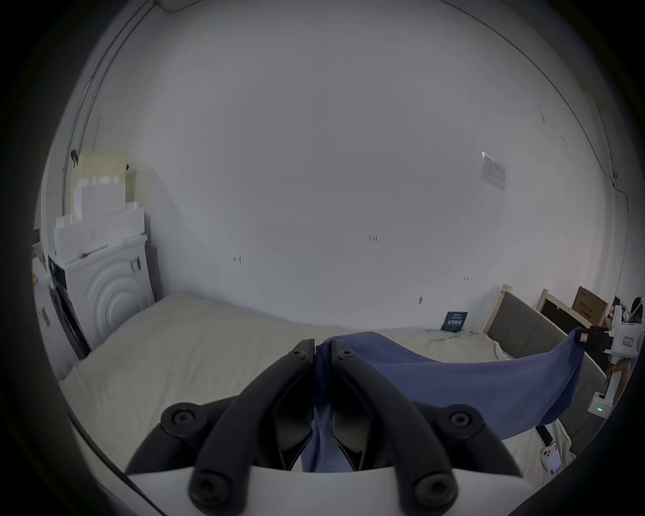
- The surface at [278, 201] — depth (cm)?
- 82.0 cm
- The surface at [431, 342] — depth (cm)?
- 84.1 cm
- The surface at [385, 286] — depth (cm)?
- 91.4 cm
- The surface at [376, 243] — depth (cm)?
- 85.8 cm
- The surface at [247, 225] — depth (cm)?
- 85.6 cm
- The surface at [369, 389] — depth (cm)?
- 6.0 cm
